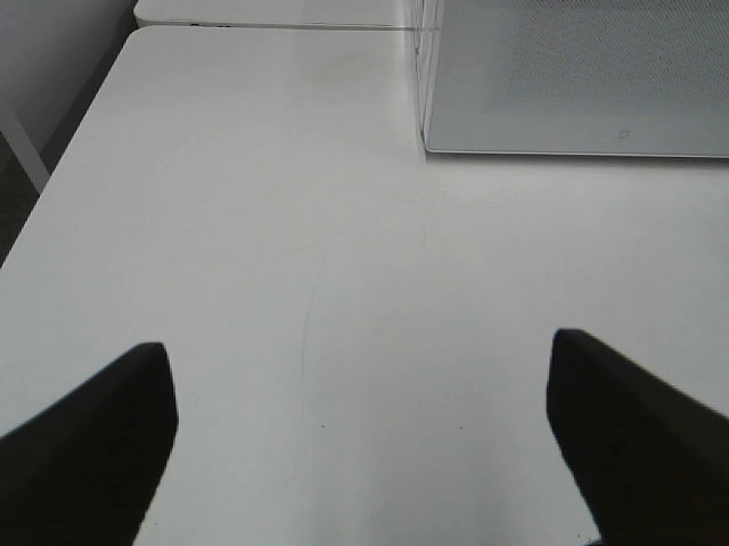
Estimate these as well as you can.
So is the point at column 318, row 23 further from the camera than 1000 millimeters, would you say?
no

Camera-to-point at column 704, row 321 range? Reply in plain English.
The point at column 704, row 321 sits 429 millimeters from the camera.

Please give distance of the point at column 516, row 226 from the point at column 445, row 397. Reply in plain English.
The direct distance between the point at column 516, row 226 and the point at column 445, row 397 works out to 178 millimeters.

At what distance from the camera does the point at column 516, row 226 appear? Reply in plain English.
Looking through the camera, the point at column 516, row 226 is about 492 millimeters away.

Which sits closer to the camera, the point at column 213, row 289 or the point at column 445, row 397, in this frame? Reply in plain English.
Looking at the point at column 213, row 289 and the point at column 445, row 397, what sits nearer the lens is the point at column 445, row 397.

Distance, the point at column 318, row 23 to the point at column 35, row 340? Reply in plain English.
The Euclidean distance from the point at column 318, row 23 to the point at column 35, row 340 measures 505 millimeters.

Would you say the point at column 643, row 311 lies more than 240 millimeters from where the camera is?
yes

